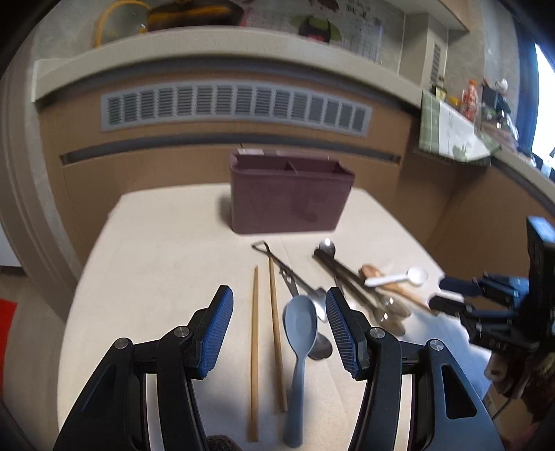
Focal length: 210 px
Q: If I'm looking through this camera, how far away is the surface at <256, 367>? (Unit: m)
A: 0.172 m
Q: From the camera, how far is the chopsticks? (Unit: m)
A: 0.196 m
